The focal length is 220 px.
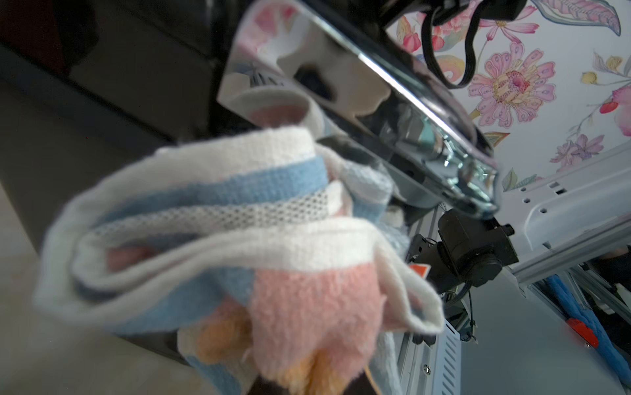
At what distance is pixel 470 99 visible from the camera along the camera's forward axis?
1.700ft

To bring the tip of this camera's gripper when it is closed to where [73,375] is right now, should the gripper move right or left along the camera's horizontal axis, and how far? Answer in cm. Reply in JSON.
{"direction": "left", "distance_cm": 16.2}

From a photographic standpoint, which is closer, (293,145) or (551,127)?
(293,145)

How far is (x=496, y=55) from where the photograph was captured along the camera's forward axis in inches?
18.57

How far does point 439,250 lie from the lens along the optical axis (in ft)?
1.07

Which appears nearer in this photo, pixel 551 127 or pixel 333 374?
pixel 333 374

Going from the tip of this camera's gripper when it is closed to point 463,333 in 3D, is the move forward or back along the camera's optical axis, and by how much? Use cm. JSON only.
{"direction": "forward", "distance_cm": 25.2}

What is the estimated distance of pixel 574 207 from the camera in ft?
0.77

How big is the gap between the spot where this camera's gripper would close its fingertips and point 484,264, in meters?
0.27

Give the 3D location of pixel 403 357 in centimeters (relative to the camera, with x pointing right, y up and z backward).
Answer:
(11.2, -19.1, -27.2)

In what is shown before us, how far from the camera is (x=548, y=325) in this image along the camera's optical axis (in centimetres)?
49.0

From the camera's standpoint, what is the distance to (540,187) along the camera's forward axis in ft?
0.86

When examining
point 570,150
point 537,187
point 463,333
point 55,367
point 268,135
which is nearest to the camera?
point 268,135

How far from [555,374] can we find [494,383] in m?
0.20

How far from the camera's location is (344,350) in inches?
2.10

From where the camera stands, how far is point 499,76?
481mm

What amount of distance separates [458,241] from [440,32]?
1.551ft

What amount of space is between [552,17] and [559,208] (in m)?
0.41

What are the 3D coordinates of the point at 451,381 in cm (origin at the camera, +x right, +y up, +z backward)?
(17.9, -22.7, -28.3)

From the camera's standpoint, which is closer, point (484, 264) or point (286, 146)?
point (286, 146)

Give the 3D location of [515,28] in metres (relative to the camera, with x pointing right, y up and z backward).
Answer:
(0.410, 0.310, -0.445)

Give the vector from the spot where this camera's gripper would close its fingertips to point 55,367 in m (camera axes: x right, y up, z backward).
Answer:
(-0.172, -0.059, -0.052)

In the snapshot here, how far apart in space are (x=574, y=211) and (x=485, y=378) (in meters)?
0.24

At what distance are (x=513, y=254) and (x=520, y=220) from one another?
1.57 inches

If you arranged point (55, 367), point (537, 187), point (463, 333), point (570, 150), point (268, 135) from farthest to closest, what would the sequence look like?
1. point (570, 150)
2. point (463, 333)
3. point (537, 187)
4. point (55, 367)
5. point (268, 135)

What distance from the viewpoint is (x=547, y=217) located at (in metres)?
0.24

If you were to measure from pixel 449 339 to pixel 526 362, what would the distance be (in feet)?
0.61
